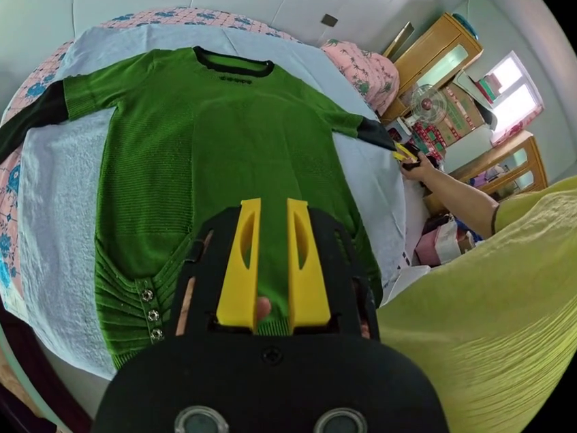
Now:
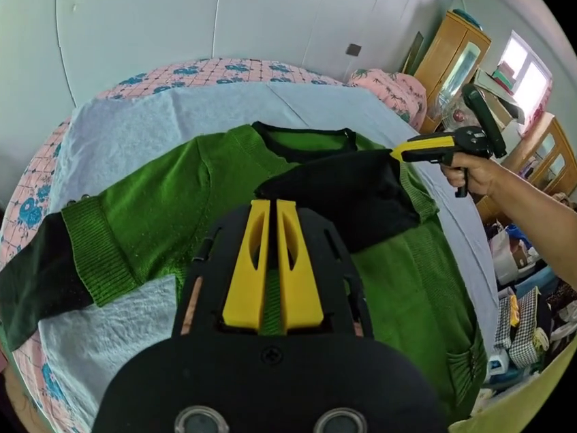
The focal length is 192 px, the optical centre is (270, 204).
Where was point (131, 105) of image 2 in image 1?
[118, 32]
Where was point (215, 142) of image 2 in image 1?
[165, 54]
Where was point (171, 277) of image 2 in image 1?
[114, 108]
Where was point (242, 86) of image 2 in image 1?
[202, 27]
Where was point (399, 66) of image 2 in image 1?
[380, 49]
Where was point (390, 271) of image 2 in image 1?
[256, 135]
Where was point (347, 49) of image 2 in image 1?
[322, 18]
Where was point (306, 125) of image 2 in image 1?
[236, 54]
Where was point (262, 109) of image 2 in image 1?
[208, 42]
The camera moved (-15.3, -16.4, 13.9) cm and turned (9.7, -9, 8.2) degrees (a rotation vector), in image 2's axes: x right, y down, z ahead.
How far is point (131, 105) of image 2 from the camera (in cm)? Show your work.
In image 1: (118, 32)
Lens distortion: too large to triangulate
Depth ≈ 32.6 cm
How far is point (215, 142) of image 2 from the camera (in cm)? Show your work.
In image 1: (165, 54)
Lens distortion: too large to triangulate
Depth ≈ 29.1 cm
